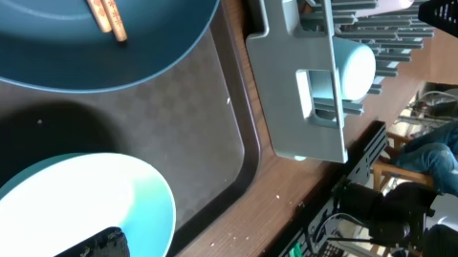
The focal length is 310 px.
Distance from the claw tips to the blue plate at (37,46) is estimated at 19 centimeters.
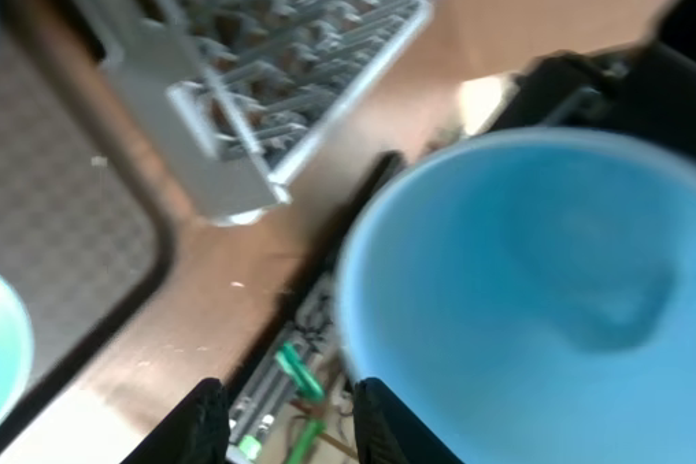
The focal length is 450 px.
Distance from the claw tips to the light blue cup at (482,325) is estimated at 7 centimeters.
